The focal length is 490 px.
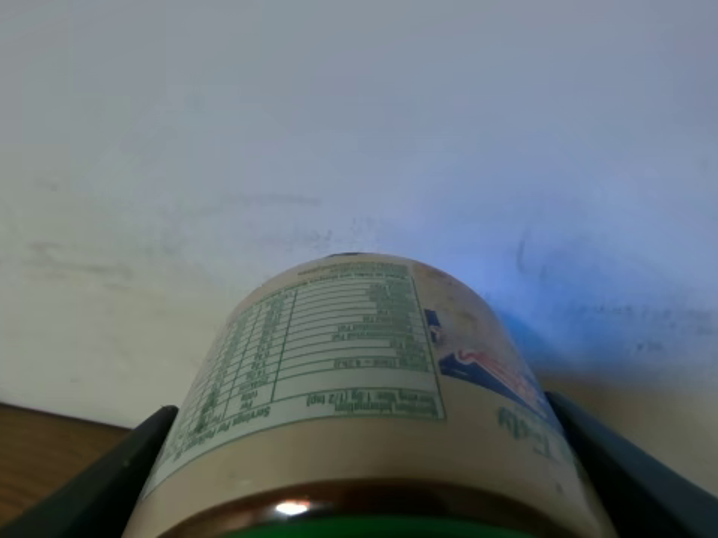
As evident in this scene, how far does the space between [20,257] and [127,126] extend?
0.371ft

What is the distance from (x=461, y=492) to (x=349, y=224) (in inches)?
4.54

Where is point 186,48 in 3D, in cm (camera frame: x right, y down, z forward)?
(-5.0, -6.4, 13.8)

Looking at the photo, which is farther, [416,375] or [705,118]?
[705,118]

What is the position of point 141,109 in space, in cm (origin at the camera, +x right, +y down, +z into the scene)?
(-7.1, -5.2, 15.6)

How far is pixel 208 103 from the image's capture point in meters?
0.148

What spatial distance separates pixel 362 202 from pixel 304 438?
0.342 ft

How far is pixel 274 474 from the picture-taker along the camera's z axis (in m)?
0.058

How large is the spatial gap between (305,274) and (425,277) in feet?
0.079

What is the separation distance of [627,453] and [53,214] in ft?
0.711

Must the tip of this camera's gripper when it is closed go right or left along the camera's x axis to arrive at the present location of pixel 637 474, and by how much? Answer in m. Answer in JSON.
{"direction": "right", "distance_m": 0.038}

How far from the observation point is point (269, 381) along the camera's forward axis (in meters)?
0.072

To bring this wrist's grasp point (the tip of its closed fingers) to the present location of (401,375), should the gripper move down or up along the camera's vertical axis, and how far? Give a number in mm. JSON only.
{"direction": "up", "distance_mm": 19}

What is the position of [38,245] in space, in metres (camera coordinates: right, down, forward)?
(-0.145, -0.010, 0.216)

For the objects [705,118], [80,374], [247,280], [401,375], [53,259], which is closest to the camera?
[401,375]

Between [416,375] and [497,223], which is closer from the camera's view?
[416,375]

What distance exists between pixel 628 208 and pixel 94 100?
168mm

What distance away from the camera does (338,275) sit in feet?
0.310

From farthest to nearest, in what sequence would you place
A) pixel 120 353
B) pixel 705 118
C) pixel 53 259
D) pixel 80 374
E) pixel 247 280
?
pixel 80 374, pixel 120 353, pixel 53 259, pixel 247 280, pixel 705 118

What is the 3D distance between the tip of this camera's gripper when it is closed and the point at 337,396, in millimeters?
33

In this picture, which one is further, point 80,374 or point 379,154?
point 80,374

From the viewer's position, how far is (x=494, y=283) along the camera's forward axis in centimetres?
16.3

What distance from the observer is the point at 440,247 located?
159mm

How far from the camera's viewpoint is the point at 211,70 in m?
0.140

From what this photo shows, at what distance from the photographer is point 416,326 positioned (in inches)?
3.19

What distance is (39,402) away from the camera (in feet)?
1.099

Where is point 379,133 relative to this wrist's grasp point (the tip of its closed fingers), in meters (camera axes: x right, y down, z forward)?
(0.007, -0.073, 0.045)
